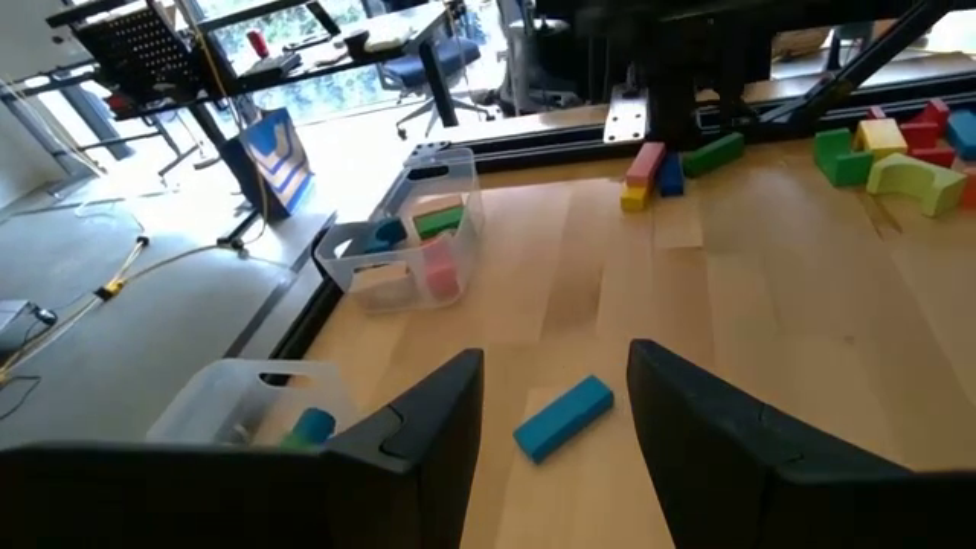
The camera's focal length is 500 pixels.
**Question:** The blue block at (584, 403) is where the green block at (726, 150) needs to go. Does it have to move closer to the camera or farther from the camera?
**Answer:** closer

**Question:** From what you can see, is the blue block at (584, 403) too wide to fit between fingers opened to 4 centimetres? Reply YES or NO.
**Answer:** NO

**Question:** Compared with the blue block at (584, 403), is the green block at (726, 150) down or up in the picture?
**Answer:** up

